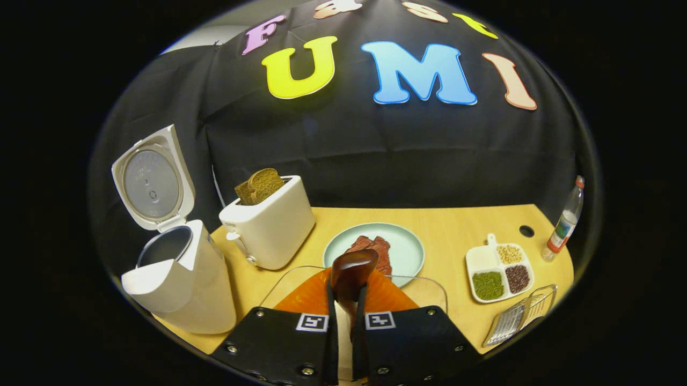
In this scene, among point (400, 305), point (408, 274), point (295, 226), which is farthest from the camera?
point (295, 226)

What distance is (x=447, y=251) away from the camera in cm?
30.6

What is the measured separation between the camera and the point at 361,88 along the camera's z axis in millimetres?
455

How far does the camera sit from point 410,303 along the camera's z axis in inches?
3.10

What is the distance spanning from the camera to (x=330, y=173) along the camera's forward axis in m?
0.61

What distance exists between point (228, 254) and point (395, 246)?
459 millimetres

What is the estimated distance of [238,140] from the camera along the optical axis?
0.58 metres

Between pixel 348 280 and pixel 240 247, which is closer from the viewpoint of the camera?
pixel 348 280

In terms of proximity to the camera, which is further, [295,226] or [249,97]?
[249,97]

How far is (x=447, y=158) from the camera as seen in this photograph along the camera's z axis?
477mm

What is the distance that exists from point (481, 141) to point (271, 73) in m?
0.79

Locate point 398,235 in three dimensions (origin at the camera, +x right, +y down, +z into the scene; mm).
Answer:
(126, 105, 382)

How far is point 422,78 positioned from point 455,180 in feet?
1.33

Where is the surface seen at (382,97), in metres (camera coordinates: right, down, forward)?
(0.121, -0.351, 0.456)

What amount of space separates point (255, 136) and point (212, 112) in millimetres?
308

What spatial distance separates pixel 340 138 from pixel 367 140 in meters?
0.09

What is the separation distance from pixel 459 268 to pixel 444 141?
1.379 feet

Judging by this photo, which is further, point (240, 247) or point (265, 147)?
point (265, 147)

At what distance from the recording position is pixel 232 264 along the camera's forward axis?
0.36 meters

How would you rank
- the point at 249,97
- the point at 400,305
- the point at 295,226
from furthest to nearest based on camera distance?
the point at 249,97
the point at 295,226
the point at 400,305

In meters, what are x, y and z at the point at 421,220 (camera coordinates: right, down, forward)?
(0.209, 0.076, 0.434)

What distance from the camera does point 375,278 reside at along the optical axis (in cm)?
11.3

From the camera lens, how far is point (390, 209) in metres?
0.51
